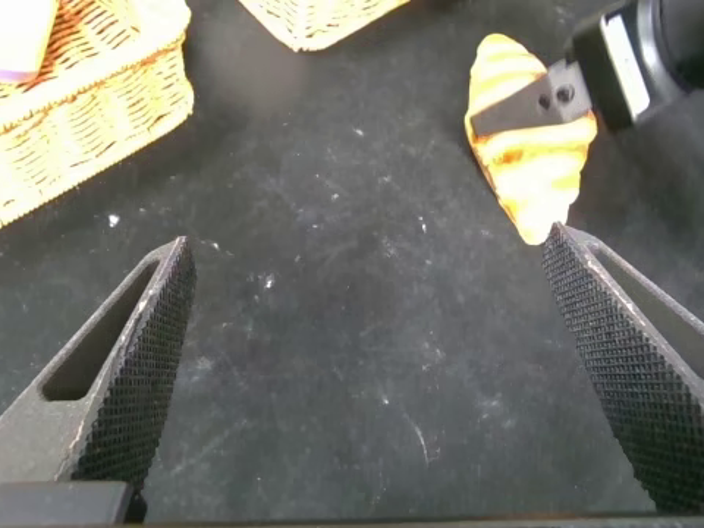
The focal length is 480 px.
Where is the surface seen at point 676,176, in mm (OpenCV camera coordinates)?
(239, -64, 357)

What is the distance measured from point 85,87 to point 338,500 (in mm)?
225

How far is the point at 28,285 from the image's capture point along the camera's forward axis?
9.04 inches

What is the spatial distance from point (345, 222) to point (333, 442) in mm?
123

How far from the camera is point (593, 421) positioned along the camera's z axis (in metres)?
0.26

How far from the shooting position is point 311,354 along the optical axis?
24.8 cm

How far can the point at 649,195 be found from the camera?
0.34 meters

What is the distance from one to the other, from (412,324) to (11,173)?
0.22 metres

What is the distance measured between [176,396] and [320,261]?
0.339 ft

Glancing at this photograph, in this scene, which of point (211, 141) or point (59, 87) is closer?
point (59, 87)

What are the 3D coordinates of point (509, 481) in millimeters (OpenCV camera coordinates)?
(79, 110, 242)

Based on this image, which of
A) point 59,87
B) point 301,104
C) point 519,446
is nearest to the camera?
point 59,87

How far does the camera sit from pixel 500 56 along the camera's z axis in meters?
0.30

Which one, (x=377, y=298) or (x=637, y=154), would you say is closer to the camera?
(x=377, y=298)

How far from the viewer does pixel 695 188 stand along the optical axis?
356 millimetres

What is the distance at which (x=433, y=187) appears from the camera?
0.30 m

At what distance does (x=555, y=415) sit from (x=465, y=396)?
0.05 meters

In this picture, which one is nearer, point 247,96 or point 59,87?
point 59,87

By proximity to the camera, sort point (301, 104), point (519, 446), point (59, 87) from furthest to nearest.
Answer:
point (301, 104)
point (519, 446)
point (59, 87)

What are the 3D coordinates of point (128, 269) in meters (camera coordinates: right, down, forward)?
(-0.118, 0.003, 0.244)

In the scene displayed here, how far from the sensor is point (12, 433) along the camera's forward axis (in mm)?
62

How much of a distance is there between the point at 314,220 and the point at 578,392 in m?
0.18

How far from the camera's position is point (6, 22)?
0.24m
